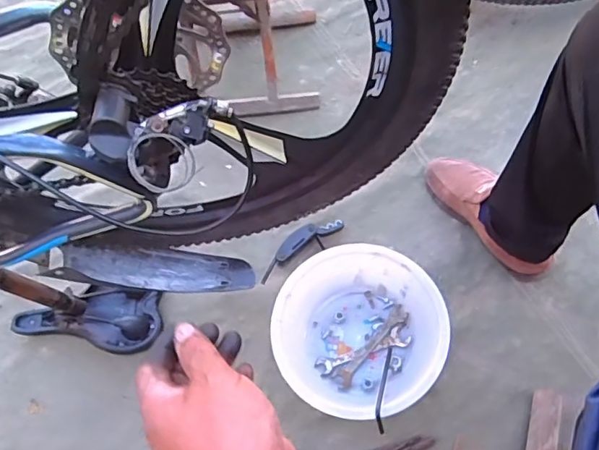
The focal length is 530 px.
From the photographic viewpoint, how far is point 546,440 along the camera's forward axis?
2.358ft

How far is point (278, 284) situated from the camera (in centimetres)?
88.8

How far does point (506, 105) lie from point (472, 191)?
0.255 meters

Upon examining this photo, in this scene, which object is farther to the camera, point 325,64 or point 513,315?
point 325,64

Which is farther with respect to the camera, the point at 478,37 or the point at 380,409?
the point at 478,37

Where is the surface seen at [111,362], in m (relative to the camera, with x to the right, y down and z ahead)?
(-0.303, 0.221, 0.859)

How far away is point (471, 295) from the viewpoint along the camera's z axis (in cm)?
85.7

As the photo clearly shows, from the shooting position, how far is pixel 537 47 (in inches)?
40.58

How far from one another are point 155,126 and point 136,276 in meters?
0.452

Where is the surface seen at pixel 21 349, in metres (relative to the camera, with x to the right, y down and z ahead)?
(-0.463, 0.206, 0.887)

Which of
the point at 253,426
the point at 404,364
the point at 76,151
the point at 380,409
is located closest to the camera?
the point at 253,426

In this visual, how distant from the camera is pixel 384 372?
808 mm

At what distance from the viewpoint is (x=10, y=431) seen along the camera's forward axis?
829 millimetres

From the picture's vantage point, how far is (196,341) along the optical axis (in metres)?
0.355

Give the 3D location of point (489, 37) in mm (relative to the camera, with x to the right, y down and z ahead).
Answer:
(376, -370, 1054)

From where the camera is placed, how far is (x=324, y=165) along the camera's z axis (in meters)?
0.590

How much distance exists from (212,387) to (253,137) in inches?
11.40

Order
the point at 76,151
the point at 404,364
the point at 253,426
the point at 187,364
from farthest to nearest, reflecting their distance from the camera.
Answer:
the point at 404,364 → the point at 76,151 → the point at 187,364 → the point at 253,426

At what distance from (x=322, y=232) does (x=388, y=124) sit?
1.249 feet

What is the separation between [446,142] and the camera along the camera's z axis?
0.989m

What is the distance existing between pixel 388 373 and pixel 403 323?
79 mm

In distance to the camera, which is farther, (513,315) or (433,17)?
(513,315)

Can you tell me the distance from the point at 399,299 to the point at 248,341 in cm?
25.2
